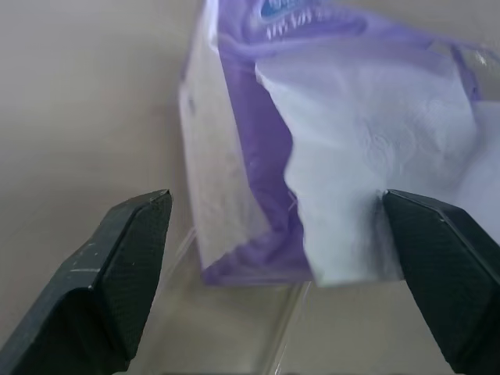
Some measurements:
Question: how far away is the white tissue sheet at 367,195 from the camera in this shot
Give it in cm.
Answer: From the viewpoint of this photo, the white tissue sheet at 367,195 is 9.9 centimeters away.

Question: quick q: point 459,350 farther from cam than point 347,102? (Y/N)
Answer: N

Question: How far off is point 464,212 from whoever took this picture, in cm?
Answer: Point 464,212 appears at a camera distance of 7.4 centimeters.

Question: So is point 189,329 further from the camera than 27 centimeters, would you say? (Y/N)
Answer: N

Question: Is the camera closer to point 197,202 than to point 467,228? (Y/N)
Answer: N

Question: If I'm looking through this camera, how far away is point 272,89, in cm?
Answer: Point 272,89 appears at a camera distance of 10.3 centimeters.

Question: How far would I have to move to get from the white tissue sheet at 367,195 to point 347,102 in a straight line, in cm?
Answer: Between the white tissue sheet at 367,195 and point 347,102, the distance is 3.6 centimeters.

Question: Estimate the distance that separates point 459,350 and point 467,228. Give it in cm.
Answer: The actual distance between point 459,350 and point 467,228 is close to 2.6 centimeters.

